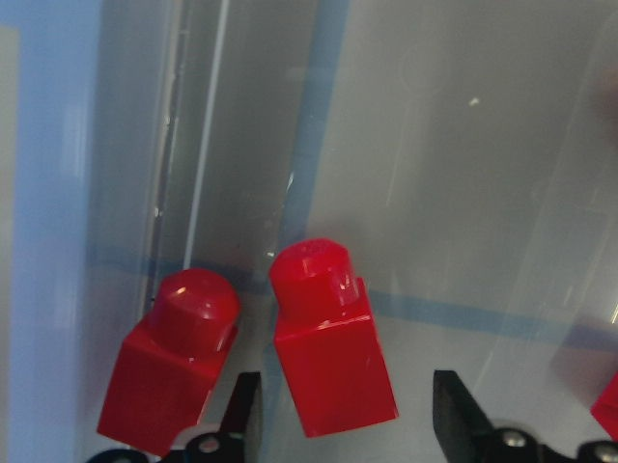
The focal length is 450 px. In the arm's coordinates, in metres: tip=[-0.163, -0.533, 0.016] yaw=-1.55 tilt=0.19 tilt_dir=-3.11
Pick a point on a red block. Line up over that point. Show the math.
Red block: at (332, 361)
Where the gripper would land: (346, 393)
Gap right in the picture: about -0.005 m
Gap up in the picture: about 0.024 m
Picture right, in the arm's axes = (cos(yaw), sin(yaw)) = (cos(-1.55), sin(-1.55)) = (0.021, -1.000)
Picture up, in the arm's axes = (-sin(yaw), cos(yaw)) = (1.000, 0.021)
Move = gap right * picture right + gap up * picture up = -0.005 * (0.021, -1.000) + 0.024 * (1.000, 0.021) = (0.024, 0.006) m
Goal = tip + move = (-0.163, -0.533) + (0.024, 0.006) = (-0.139, -0.527) m
Distance to move = sqrt(0.024^2 + 0.006^2) = 0.025 m
Lined up to begin with (within 0.02 m)? 0.025 >= 0.02, so no
